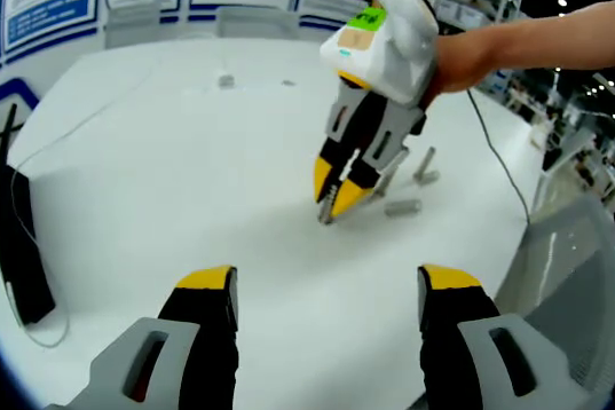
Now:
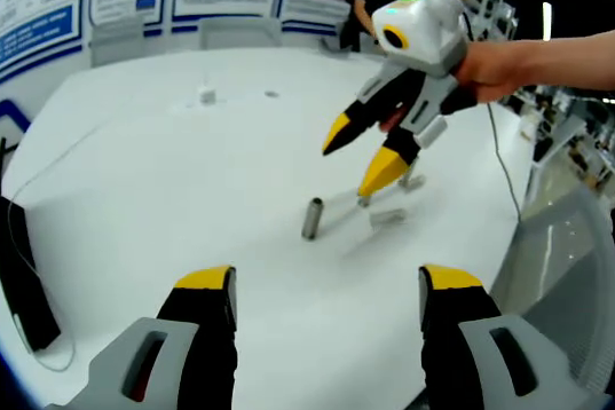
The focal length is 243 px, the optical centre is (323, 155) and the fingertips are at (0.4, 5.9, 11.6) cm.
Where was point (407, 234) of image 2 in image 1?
[418, 227]
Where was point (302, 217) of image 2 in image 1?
[308, 205]
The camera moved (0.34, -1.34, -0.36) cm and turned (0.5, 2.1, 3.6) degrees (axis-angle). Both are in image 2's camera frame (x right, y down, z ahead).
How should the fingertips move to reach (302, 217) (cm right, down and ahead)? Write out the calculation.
Same point in image 1: (308, 205)
Lens distortion: small
Corrected for the turn = (308, 205) rotated by (-0.5, -2.1, -3.6) degrees = (302, 208)
Disparity in y = 208 − 217 = -9 px, too small to triangulate
Estimated depth ≈ 29.1 cm
Right of the camera = (x − centre x) × depth ÷ focal length = (302 − 323) × 29.1 ÷ 243 = -2.5 cm
Down from the camera = (y − centre y) × depth ÷ focal length = (217 − 155) × 29.1 ÷ 243 = 7.4 cm
From the fingertips = (right, down, depth) − fingertips = (-2.5, 7.4, 29.1) − (0.4, 5.9, 11.6) = (-2.9, 1.5, 17.5) cm
Between the fingers? no
